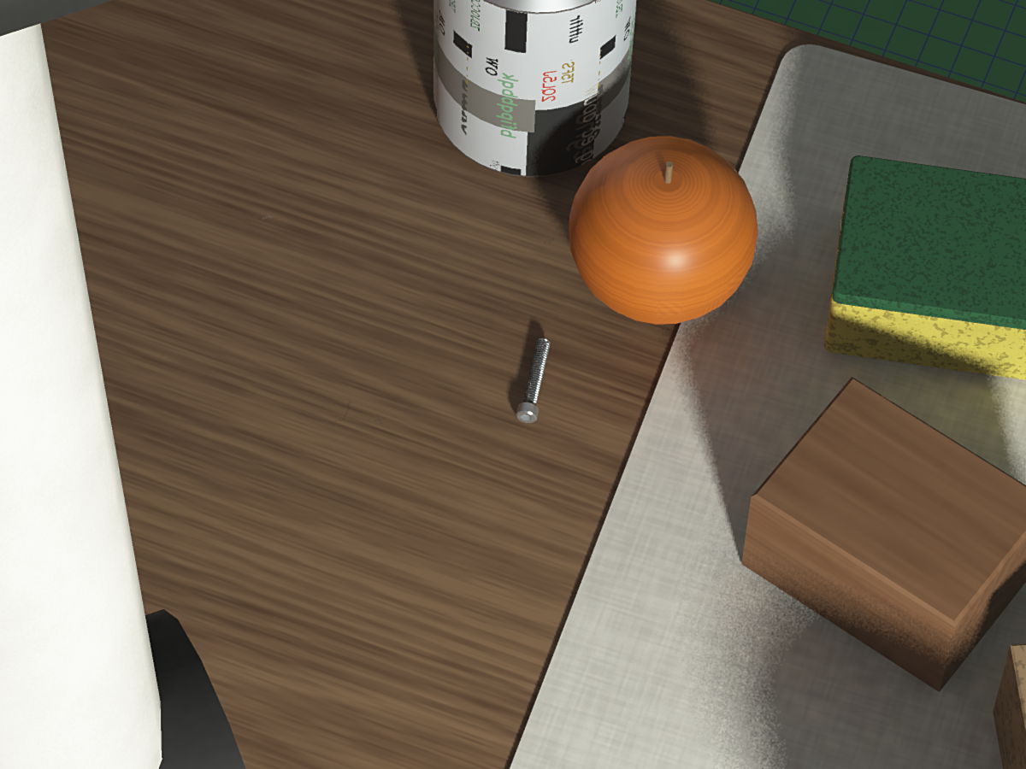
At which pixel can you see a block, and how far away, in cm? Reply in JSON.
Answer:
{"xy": [891, 533], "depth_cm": 141.1}

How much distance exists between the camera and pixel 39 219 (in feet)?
3.142

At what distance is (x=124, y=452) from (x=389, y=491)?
97mm

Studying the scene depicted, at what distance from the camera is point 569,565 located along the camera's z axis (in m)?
1.461

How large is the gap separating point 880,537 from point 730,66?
0.808 feet

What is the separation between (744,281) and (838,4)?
1.256 meters

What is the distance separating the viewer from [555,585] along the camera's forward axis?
145.6 cm

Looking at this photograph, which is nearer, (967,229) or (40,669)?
(40,669)

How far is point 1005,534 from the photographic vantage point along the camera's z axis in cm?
141.1

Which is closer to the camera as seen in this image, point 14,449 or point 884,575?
point 14,449

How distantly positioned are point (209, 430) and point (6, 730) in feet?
1.361

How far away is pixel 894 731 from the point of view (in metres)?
1.426

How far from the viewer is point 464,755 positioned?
1420 millimetres

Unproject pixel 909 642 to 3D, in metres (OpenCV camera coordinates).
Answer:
(0.137, 0.089, 1.421)

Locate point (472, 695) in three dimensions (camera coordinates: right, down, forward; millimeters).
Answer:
(-14, 108, 1432)

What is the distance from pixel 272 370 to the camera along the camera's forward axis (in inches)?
59.10

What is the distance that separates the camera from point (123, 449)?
4.862ft
